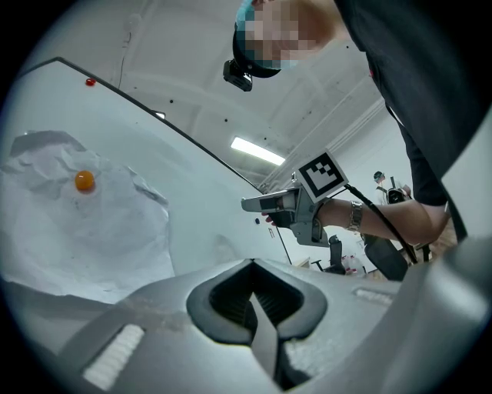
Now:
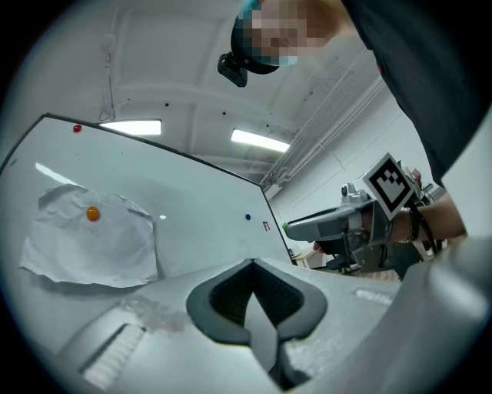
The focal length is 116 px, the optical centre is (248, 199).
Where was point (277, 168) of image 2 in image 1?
[269, 181]
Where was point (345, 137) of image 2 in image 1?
[337, 157]
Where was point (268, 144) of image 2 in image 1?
[265, 155]
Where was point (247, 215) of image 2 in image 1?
[256, 220]
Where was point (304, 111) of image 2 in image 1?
[301, 129]
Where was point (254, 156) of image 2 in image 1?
[248, 167]
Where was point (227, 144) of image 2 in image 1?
[226, 150]
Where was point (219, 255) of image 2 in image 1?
[238, 259]
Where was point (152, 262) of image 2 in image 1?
[166, 264]
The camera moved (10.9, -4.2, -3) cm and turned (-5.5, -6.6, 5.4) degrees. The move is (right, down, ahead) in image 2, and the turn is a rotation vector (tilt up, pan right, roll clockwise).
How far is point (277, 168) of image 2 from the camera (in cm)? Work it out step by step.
In image 1: (269, 181)
Lens distortion: small
With the camera's turn undone = (269, 181) rotated by (5.5, 6.6, -5.4) degrees = (281, 166)
Parallax in x = 281 - 277 = 4 px, too small to triangulate
Estimated depth: about 327.8 cm
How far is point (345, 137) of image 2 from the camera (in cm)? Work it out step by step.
In image 1: (337, 157)
Lens distortion: too large to triangulate
Estimated depth: about 215.8 cm
